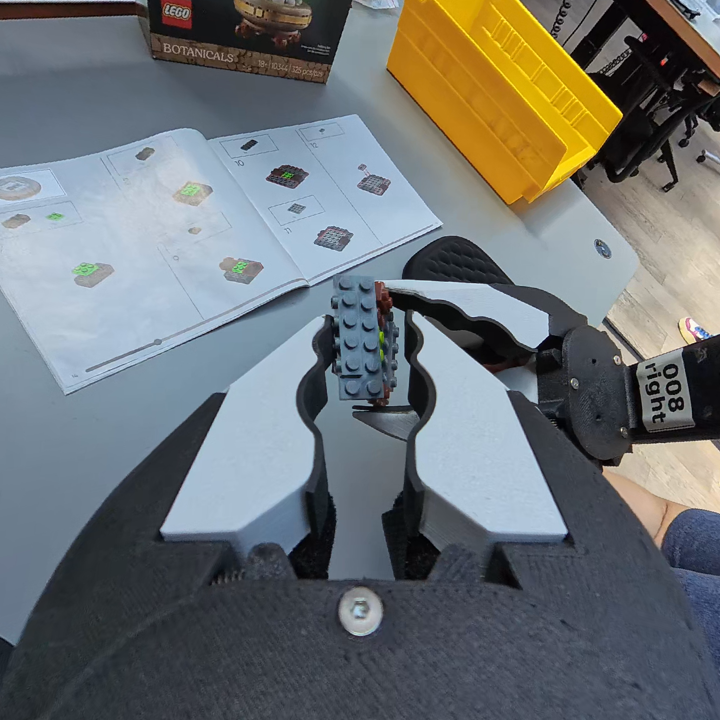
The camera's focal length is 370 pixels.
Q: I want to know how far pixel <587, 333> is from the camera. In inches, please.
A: 8.0 inches
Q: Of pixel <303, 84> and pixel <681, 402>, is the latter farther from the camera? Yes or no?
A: No
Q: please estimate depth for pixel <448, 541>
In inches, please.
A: 2.8 inches
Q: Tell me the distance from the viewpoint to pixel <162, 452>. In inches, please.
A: 3.2 inches
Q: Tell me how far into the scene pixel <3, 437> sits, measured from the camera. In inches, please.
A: 8.9 inches
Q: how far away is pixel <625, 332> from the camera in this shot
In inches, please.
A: 70.9 inches
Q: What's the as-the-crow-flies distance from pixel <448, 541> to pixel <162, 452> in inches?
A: 2.4 inches
